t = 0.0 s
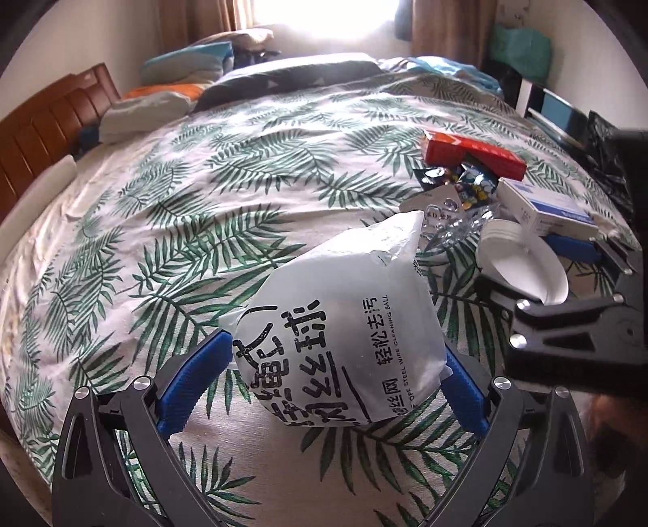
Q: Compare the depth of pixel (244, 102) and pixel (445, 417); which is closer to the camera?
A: pixel (445, 417)
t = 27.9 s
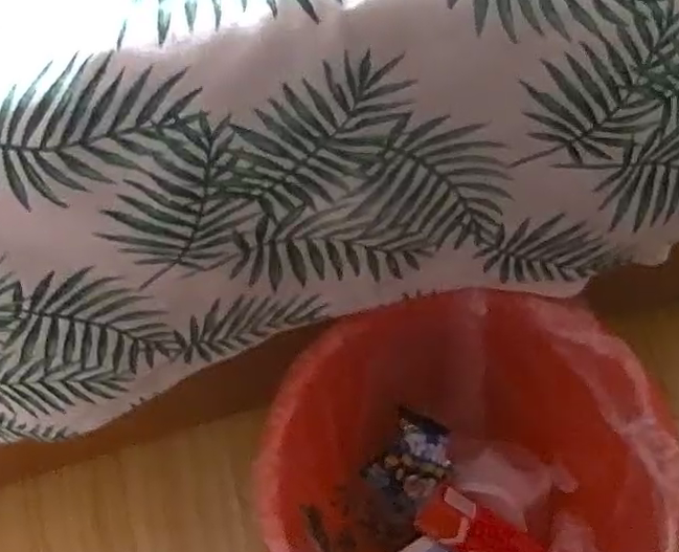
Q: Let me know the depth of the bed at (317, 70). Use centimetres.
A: 26.0
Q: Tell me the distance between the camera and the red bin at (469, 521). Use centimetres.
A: 54.0
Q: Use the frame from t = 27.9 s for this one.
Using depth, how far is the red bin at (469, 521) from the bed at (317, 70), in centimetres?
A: 43.2
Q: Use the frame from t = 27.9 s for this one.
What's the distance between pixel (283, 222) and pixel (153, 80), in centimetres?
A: 11.3
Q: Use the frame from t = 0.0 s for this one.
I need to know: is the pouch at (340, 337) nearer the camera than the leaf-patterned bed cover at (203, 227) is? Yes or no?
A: Yes
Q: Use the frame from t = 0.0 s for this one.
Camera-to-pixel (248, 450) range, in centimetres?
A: 9.8
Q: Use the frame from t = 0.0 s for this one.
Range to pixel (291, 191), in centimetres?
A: 23.9
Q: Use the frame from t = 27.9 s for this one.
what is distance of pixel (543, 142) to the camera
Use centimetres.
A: 31.5
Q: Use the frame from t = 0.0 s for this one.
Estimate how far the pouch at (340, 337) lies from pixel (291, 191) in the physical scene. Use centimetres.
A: 19.0
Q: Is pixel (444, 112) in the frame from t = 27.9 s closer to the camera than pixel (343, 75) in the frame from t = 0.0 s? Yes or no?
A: Yes
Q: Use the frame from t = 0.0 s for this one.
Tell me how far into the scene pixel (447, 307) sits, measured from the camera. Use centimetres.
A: 14.5
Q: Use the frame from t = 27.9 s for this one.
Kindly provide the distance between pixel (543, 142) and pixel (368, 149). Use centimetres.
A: 9.0
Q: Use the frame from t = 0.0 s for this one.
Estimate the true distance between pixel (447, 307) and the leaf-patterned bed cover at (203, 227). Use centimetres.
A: 21.6
